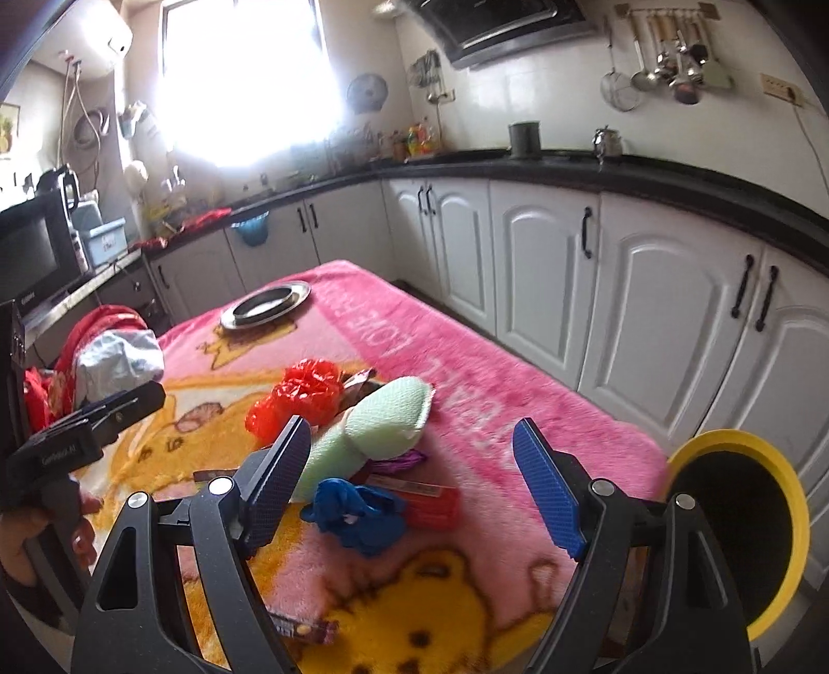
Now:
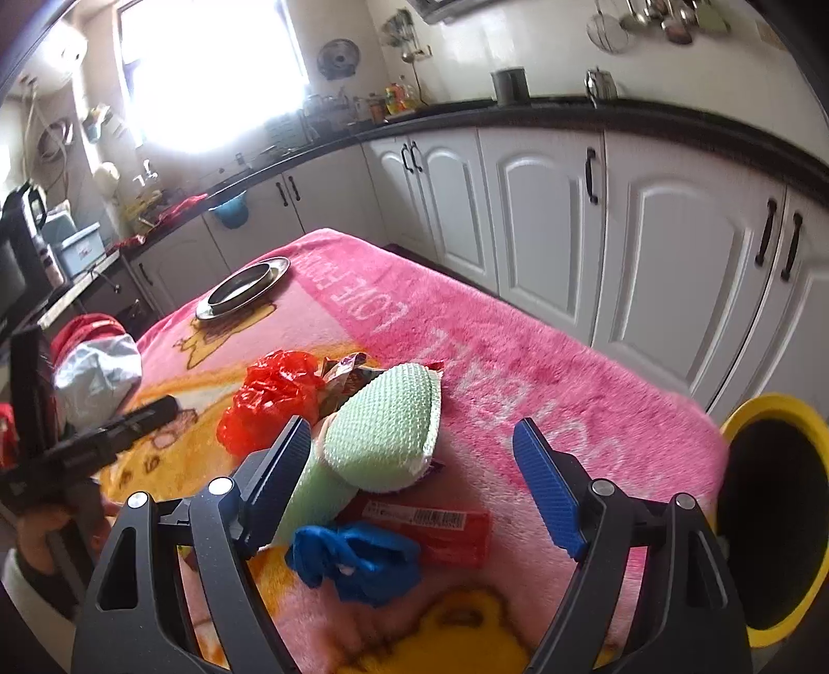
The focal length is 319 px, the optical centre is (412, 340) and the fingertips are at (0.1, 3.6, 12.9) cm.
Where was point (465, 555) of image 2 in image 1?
[439, 517]
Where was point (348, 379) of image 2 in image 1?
[361, 388]
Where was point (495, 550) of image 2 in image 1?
[462, 520]
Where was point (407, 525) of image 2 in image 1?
[398, 491]
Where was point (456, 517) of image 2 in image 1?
[434, 489]
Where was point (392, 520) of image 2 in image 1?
[387, 487]
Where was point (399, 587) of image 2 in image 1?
[389, 537]
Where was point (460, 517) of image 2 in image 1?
[438, 489]
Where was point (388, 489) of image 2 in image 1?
[389, 464]
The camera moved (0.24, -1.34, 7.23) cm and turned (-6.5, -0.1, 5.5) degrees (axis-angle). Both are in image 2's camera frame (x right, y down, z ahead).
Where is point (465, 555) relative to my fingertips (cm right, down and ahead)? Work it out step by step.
Match in image 1: (439, 517)
Lens distortion: too large to triangulate
Depth ≈ 13.4 cm
Right of the camera ≈ 2.7 cm
Down from the camera ≈ 10.9 cm
Offset = (right, down, depth) − fingertips = (2.7, 10.9, 13.4) − (0.1, 3.6, 12.9) = (2.6, 7.3, 0.5) cm
Between the fingers? no
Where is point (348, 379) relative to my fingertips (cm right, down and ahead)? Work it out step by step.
Match in image 1: (361, 388)
Lens distortion: small
Without the rotation = (361, 388) rotated by (6.5, 0.1, -5.5) degrees = (365, 356)
Parallax in y = 356 − 379 = -23 px
Pixels from centre = 356 − 340 = 16 px
Depth = (focal length × move down − pixels from centre × move ahead) ÷ parallax = (319 × (-1.34) − 16 × 7.23) ÷ (-23) = (-427.46 − 115.68) ÷ (-23) = -543.14 ÷ (-23) = 23.6 cm
Right of the camera = (x − centre x) × depth ÷ focal length = (348 − 412) × 23.6 ÷ 319 = -4.7 cm
Down from the camera = (y − centre y) × depth ÷ focal length = (379 − 340) × 23.6 ÷ 319 = 2.9 cm
Offset = (right, down, depth) − fingertips = (-4.7, 2.9, 23.6) − (0.1, 3.6, 12.9) = (-4.8, -0.7, 10.7) cm
Between the fingers? no
